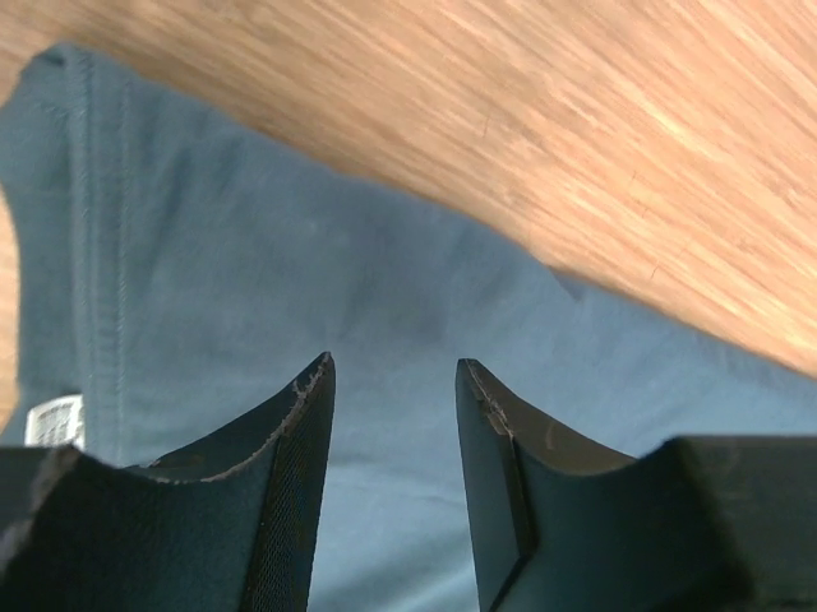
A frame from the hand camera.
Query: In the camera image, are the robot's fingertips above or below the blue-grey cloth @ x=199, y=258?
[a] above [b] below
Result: b
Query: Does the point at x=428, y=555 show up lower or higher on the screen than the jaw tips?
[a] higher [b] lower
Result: b
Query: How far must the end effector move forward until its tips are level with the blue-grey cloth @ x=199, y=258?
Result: 0.025m.
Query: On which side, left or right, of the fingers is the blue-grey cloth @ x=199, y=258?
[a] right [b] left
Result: b
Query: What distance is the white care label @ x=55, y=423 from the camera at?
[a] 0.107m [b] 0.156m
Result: b
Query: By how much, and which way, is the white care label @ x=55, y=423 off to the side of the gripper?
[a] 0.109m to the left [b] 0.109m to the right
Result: a
